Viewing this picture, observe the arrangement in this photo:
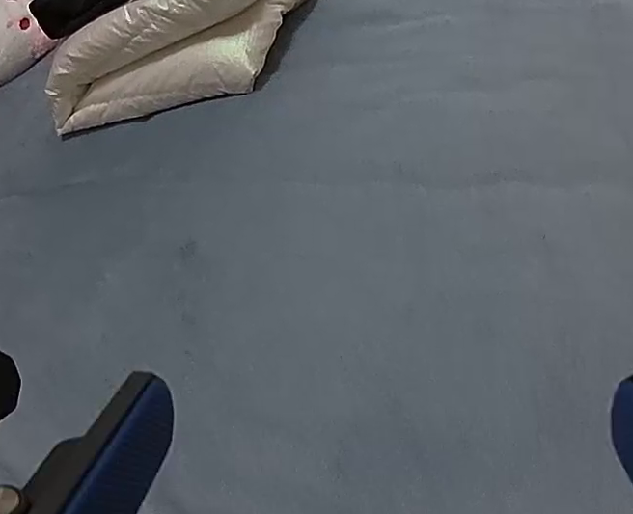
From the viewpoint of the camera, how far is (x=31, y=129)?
65.5 centimetres

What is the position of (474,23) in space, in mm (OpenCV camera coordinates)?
(144, -218, 509)

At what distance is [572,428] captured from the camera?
10.40 inches

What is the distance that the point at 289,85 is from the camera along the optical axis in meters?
0.53

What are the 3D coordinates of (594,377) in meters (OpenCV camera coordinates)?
(0.141, 0.064, 0.276)

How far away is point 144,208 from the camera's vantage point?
1.579 feet

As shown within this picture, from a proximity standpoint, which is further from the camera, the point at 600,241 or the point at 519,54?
the point at 519,54

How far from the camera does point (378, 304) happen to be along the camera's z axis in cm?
35.0

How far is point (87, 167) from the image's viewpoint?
0.56 m

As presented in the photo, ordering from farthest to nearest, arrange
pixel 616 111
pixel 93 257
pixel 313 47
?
pixel 313 47 → pixel 93 257 → pixel 616 111

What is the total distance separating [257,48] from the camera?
53.6 cm

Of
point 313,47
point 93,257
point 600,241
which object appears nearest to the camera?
point 600,241

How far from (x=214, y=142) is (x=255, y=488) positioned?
31.0cm

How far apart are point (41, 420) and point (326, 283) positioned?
0.22 m

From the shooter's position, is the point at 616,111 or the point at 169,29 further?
the point at 169,29

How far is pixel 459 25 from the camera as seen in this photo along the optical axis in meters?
0.51

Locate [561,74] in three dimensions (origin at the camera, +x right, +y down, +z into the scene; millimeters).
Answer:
(194, -145, 429)

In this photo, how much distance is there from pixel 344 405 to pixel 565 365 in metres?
0.12

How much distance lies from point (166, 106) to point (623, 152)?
427 millimetres

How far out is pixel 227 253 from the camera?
417 millimetres

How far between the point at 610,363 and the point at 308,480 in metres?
0.17

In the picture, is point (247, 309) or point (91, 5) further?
point (91, 5)

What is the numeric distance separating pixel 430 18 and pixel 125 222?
341mm
